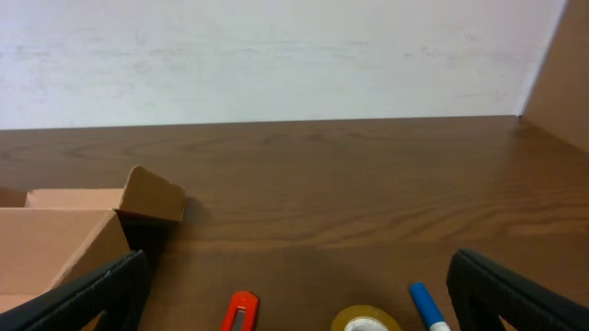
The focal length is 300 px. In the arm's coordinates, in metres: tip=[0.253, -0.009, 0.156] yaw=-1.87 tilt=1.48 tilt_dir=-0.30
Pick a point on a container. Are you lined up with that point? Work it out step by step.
Container: at (64, 231)
Where the gripper would land if lowered straight down: below the picture
Offset right in the picture ≈ -0.190 m
Offset up in the picture ≈ 0.119 m
Picture right, in the arm's axes = (cos(yaw), sin(yaw)) = (cos(-1.87), sin(-1.87)) = (-0.295, -0.956)
Picture up, in the arm's axes = (-sin(yaw), cos(yaw)) = (0.956, -0.295)
Move = offset right · picture right + offset up · picture up = -0.190 · (-0.295, -0.956) + 0.119 · (0.956, -0.295) = (0.170, 0.147) m
New position = tip + move = (0.253, -0.009) + (0.170, 0.147) = (0.423, 0.138) m
Length of the move = √(0.170² + 0.147²) = 0.225 m
Lined up (within 0.02 m)? 0.225 ≥ 0.02, so no
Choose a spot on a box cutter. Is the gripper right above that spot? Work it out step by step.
Box cutter: at (241, 313)
Where the gripper would land if lowered straight down: below the picture
Offset right in the picture ≈ -0.047 m
Offset up in the picture ≈ 0.093 m
Picture right, in the arm's axes = (cos(yaw), sin(yaw)) = (cos(-1.87), sin(-1.87)) = (-0.295, -0.956)
Picture up, in the arm's axes = (-sin(yaw), cos(yaw)) = (0.956, -0.295)
Move = offset right · picture right + offset up · picture up = -0.047 · (-0.295, -0.956) + 0.093 · (0.956, -0.295) = (0.103, 0.017) m
New position = tip + move = (0.253, -0.009) + (0.103, 0.017) = (0.356, 0.008) m
Length of the move = √(0.103² + 0.017²) = 0.104 m
Lined up (within 0.02 m)? 0.104 ≥ 0.02, so no
